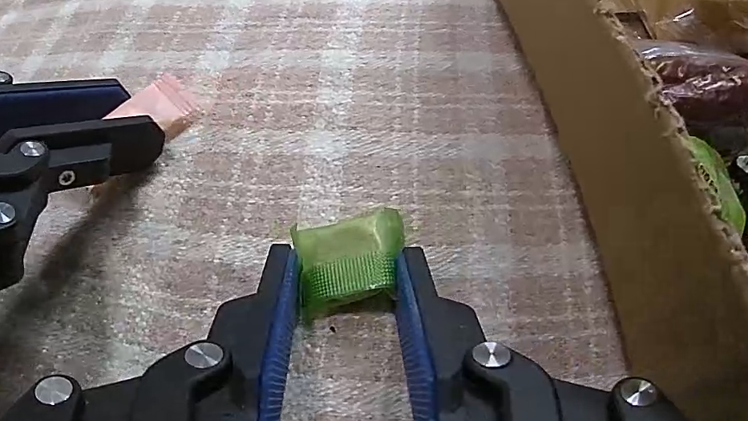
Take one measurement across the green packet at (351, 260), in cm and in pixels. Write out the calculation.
Physical span ≈ 2.1 cm
Edge pixels: (343, 219), (359, 299)
Span in the image = √((359 - 343)² + (299 - 219)²) = 82 px
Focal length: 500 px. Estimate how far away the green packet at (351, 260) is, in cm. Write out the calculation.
Depth = focal length · physical span / span in the image = 500 · 2.1 / 82 = 12.8 cm
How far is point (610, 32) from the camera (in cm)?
8.7
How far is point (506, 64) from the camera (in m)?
0.168
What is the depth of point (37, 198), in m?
0.098
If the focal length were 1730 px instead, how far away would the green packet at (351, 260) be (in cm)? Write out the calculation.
Depth = focal length · physical span / span in the image = 1730 · 2.1 / 82 = 44.3 cm
